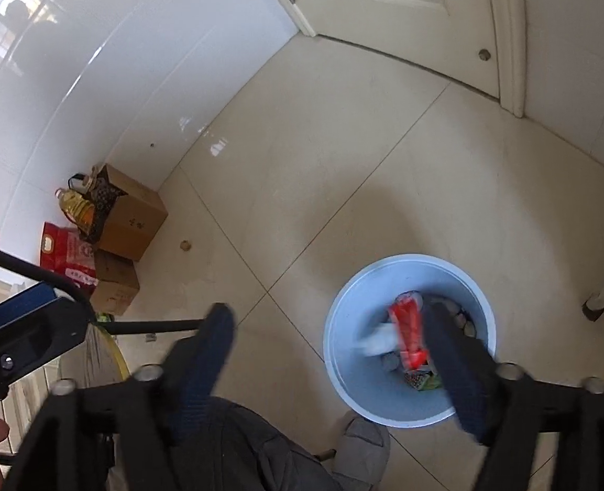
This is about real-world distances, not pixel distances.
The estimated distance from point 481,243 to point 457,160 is 9.1 inches.
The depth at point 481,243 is 26.0 inches.
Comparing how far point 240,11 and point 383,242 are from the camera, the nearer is point 383,242.
